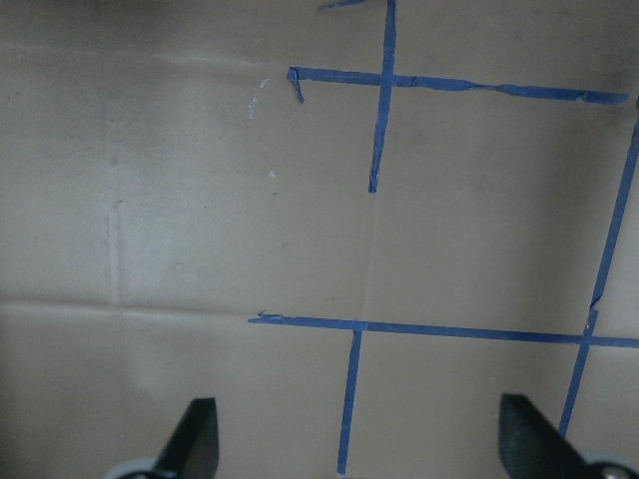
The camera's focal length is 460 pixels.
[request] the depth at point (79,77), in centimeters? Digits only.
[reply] 41.2
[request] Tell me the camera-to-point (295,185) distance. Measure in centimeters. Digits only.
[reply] 44.0
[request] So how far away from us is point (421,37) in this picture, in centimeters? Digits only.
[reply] 40.6
